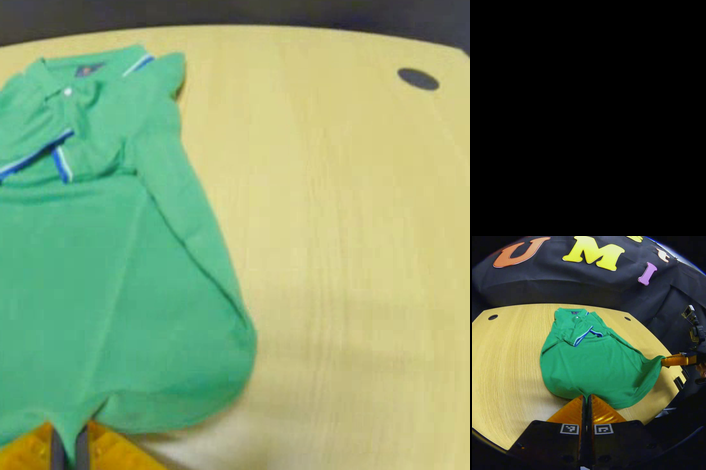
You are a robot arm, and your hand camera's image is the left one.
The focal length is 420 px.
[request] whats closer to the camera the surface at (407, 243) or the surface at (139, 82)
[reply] The surface at (407, 243) is closer to the camera.
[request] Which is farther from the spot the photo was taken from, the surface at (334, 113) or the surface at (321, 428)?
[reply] That would be the surface at (334, 113).
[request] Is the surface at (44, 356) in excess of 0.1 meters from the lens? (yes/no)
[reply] yes
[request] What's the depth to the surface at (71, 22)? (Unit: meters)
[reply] It's roughly 0.529 meters from the lens.
